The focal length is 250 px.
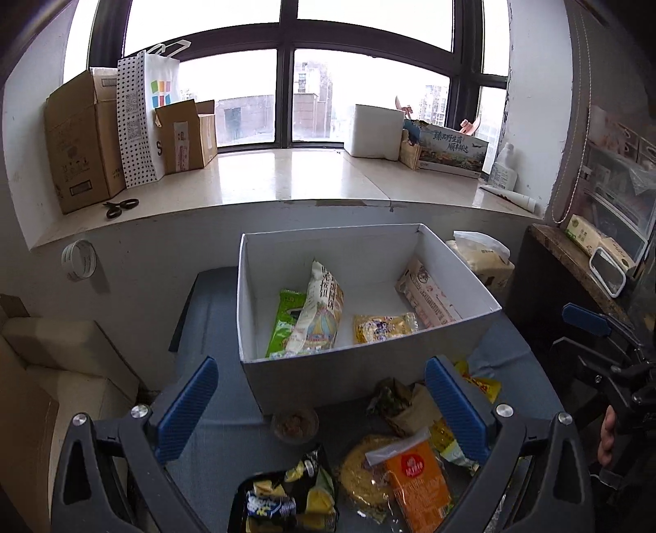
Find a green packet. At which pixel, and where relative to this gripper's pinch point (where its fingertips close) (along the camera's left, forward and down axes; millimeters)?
[283,324], offset (56, 217, 21)

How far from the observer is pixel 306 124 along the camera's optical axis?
0.810 meters

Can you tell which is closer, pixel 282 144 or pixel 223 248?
pixel 223 248

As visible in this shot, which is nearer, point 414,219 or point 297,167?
point 414,219

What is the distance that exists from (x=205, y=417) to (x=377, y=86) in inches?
43.34

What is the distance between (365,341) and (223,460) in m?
0.234

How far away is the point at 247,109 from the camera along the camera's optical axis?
0.727 meters

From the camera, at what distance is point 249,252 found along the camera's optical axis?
351 mm

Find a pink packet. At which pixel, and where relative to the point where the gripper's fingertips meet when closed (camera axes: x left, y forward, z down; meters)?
(429, 299), offset (-0.157, 0.222, -0.012)

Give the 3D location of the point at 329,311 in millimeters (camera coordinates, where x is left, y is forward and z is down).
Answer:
(-7, 299, 32)

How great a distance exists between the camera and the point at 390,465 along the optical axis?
0.192 meters

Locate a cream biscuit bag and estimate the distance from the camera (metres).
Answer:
(318, 316), 0.290 metres

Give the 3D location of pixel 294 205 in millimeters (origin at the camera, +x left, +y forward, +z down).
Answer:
(50, 419, -136)

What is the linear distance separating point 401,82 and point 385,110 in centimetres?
31.0

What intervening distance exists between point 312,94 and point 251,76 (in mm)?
239

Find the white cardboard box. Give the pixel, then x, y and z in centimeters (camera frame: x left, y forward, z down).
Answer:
(365,369), at (-4.0, 23.1, 8.2)

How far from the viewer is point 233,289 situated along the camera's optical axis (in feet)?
1.388

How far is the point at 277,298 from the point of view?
404 mm

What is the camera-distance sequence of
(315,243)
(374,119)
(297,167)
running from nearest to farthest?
(315,243) < (297,167) < (374,119)

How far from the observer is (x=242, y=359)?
185 millimetres

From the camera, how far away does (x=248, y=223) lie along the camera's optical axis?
423 millimetres

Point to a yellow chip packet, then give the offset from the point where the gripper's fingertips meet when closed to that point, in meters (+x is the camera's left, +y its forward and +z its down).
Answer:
(383, 327), offset (-0.085, 0.216, 0.026)
